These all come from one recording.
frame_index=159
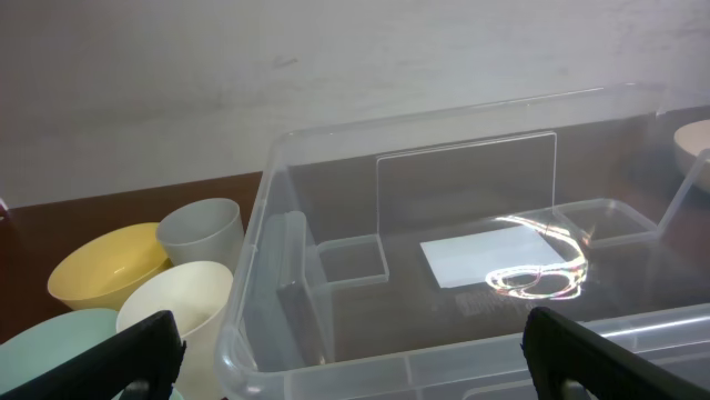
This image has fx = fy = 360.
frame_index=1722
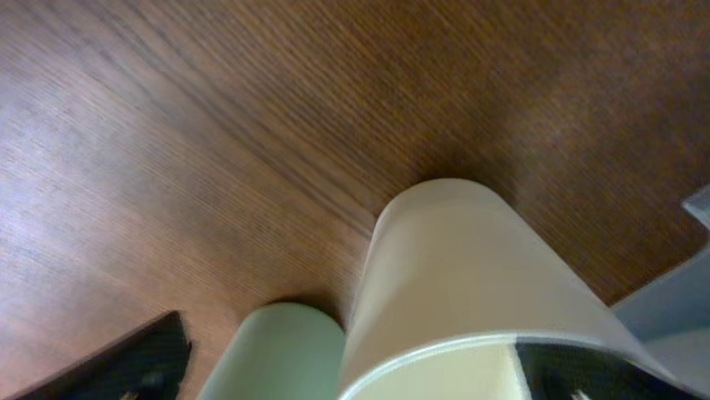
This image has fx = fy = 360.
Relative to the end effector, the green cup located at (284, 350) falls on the left.
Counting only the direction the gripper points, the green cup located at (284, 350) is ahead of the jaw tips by 0.042 meters.
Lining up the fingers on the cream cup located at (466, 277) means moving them 0.026 meters right and 0.020 meters up.
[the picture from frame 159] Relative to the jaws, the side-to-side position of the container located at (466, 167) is 0.113 meters right.
